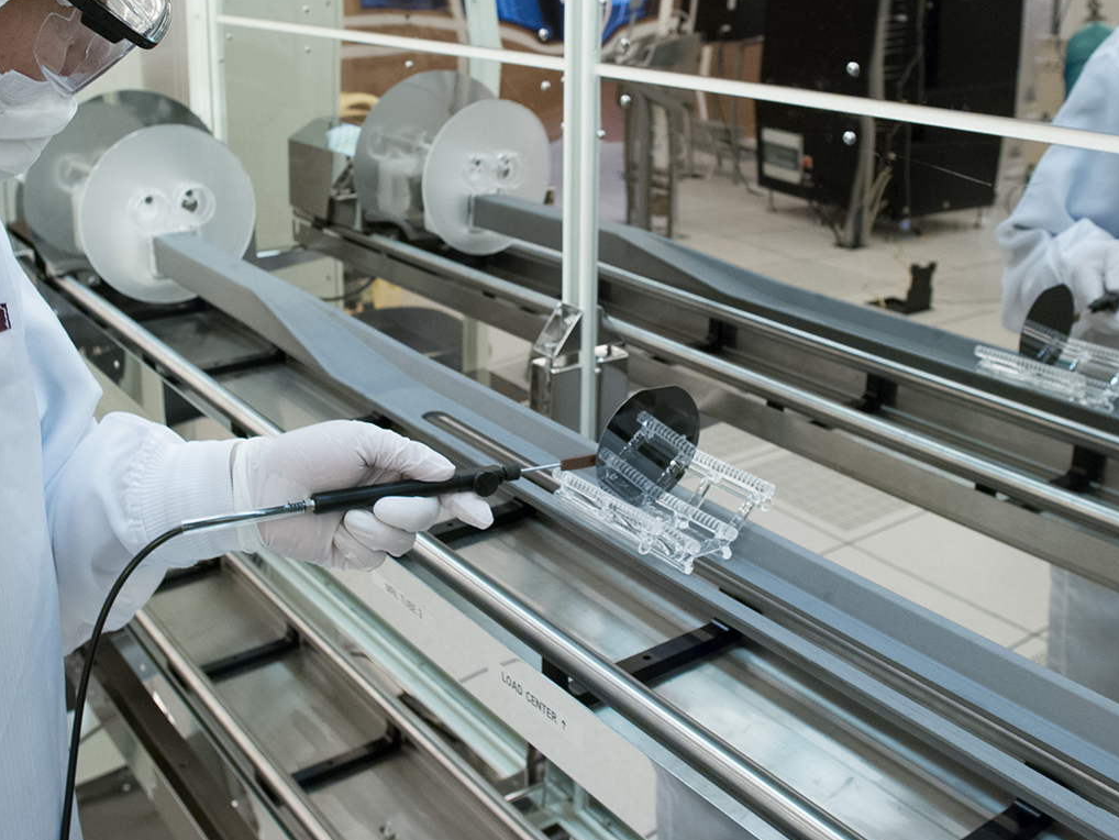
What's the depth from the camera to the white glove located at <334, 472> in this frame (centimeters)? 118
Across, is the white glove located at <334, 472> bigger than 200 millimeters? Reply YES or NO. NO
